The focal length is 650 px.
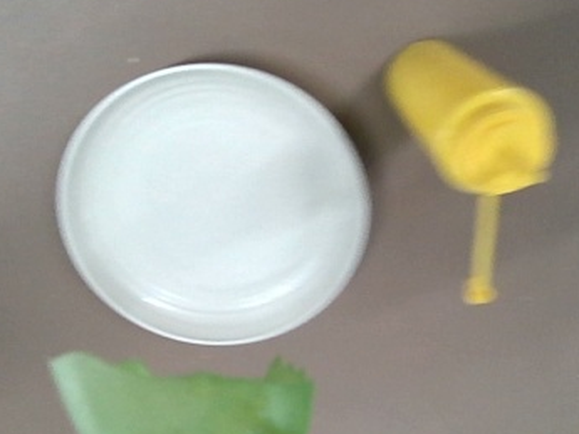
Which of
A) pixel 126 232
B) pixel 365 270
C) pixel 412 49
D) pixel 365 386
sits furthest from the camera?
pixel 365 386

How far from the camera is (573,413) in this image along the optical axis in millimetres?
541

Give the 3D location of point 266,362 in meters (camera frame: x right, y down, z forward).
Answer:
(-0.019, 0.116, 0.509)

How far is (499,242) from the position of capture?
0.469 metres

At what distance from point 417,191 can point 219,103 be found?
0.147m

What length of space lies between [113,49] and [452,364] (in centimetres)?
34.3

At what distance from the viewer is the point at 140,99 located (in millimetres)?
407

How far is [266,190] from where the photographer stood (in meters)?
0.439

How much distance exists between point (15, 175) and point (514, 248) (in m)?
0.352

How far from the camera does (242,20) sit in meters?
0.400

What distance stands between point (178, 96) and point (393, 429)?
32.9cm

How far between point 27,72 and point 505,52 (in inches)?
11.66

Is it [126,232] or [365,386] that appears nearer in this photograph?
[126,232]

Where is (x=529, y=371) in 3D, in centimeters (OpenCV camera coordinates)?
(19.5, 12.6, 52.0)

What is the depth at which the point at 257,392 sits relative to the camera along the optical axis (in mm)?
145

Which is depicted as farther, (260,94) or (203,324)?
(203,324)

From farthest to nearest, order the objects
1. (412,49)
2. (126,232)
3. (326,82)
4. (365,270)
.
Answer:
(365,270), (126,232), (326,82), (412,49)

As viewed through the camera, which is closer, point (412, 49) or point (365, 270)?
point (412, 49)

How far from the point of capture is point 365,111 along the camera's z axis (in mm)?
426

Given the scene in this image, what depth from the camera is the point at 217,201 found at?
44.2cm

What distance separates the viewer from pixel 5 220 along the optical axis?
0.450 metres

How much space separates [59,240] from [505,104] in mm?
318

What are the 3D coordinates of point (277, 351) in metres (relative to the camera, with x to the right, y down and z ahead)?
(-0.009, 0.106, 0.505)
